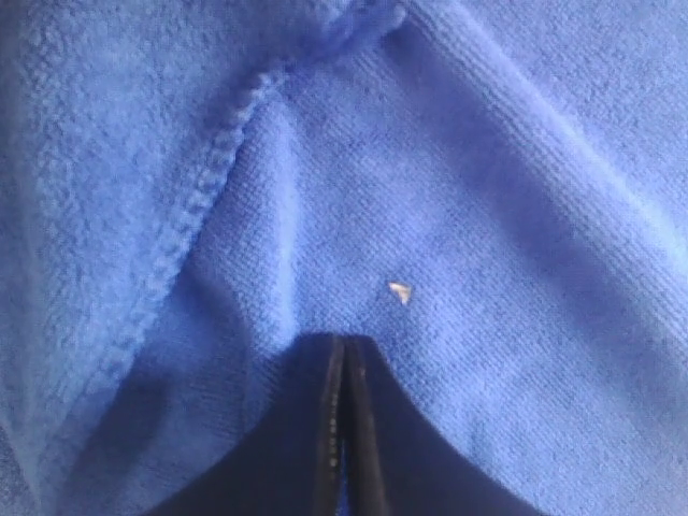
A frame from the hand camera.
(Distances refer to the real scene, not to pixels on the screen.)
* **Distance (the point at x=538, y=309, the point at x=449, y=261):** 0.9 inches
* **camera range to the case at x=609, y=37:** not found
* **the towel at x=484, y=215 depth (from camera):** 4.7 inches
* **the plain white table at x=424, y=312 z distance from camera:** no plain white table in view
